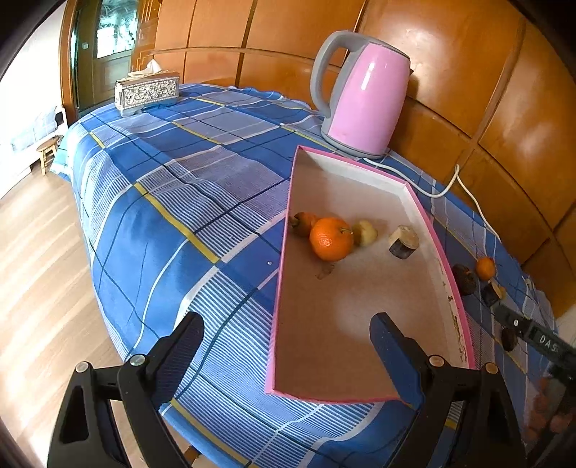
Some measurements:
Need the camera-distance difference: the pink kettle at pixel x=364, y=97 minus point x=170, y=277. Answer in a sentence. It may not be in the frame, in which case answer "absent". The camera's distance to the pink kettle at pixel x=364, y=97 is greater than its distance to point x=170, y=277 by 13.0 centimeters.
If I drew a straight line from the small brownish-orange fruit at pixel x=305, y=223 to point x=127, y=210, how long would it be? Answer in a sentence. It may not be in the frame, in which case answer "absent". From the small brownish-orange fruit at pixel x=305, y=223 to point x=127, y=210 it is 19.3 centimeters.
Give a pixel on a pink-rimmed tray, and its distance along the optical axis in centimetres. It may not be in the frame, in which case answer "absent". x=360, y=306, 17.6 centimeters
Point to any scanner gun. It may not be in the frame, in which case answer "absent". absent
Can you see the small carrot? no
